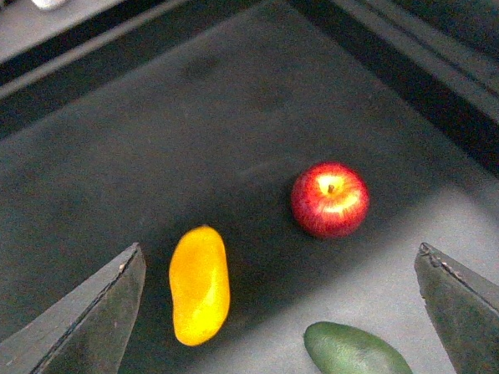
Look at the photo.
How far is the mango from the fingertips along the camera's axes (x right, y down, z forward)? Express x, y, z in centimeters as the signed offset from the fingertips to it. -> -5.4, 8.6, 23.2
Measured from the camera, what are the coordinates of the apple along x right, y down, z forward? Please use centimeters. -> 8.4, 2.3, 33.0
